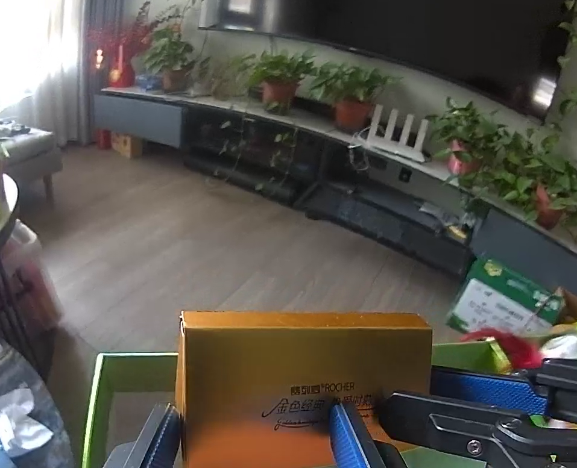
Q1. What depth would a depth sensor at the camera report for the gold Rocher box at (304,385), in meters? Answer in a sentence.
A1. The estimated depth of the gold Rocher box at (304,385) from the camera is 0.11 meters.

